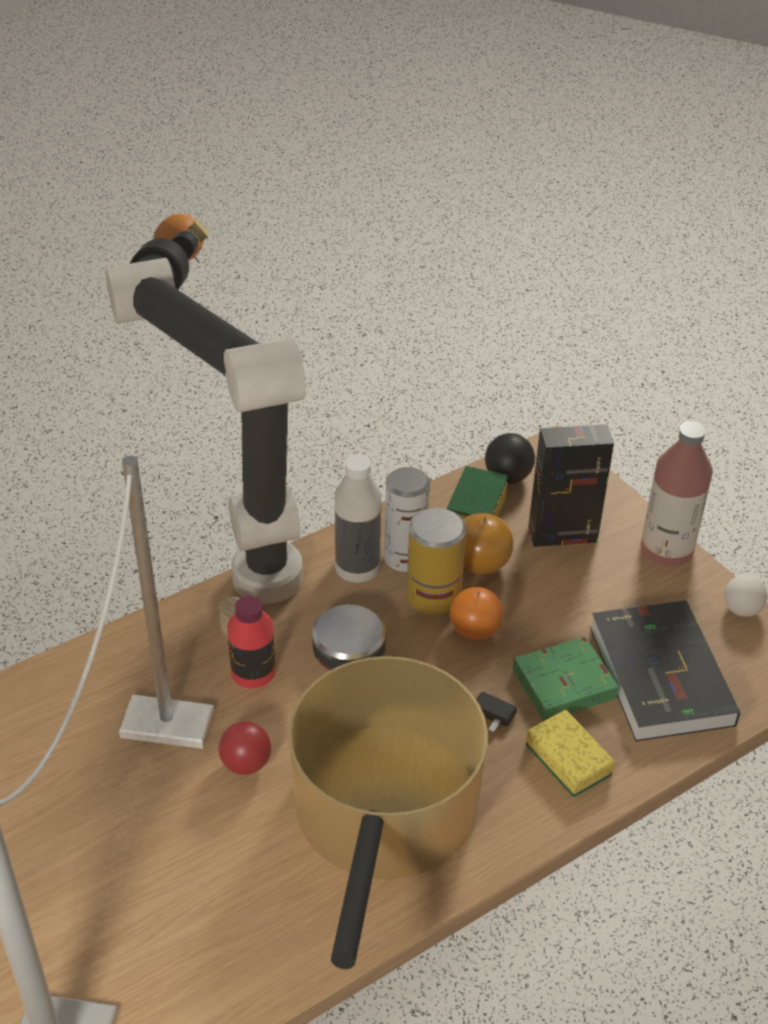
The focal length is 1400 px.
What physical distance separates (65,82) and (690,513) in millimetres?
3145

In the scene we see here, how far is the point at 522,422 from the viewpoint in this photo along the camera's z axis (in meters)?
3.075

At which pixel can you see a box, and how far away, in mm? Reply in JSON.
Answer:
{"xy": [570, 484], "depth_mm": 1697}

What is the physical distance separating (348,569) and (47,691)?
0.382m

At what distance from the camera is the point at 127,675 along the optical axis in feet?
5.254

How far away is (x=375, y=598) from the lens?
1.696 m

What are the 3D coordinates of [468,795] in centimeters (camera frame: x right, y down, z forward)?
(8.3, 27.9, 137.7)

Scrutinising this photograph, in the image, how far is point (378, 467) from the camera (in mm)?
2958

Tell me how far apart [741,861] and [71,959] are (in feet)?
4.206

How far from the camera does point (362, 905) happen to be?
48.86 inches

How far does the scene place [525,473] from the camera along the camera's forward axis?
71.66 inches

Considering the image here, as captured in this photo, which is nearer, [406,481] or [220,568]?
[406,481]

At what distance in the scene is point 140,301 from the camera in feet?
5.190

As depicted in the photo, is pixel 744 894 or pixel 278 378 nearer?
pixel 278 378

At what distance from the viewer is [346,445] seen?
9.870 feet

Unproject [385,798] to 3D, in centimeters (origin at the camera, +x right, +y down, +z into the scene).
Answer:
(0.2, 30.3, 147.9)

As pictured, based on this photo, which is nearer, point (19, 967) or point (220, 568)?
point (19, 967)

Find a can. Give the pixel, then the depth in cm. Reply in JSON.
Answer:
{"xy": [435, 560], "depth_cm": 160.8}

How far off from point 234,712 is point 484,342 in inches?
73.91
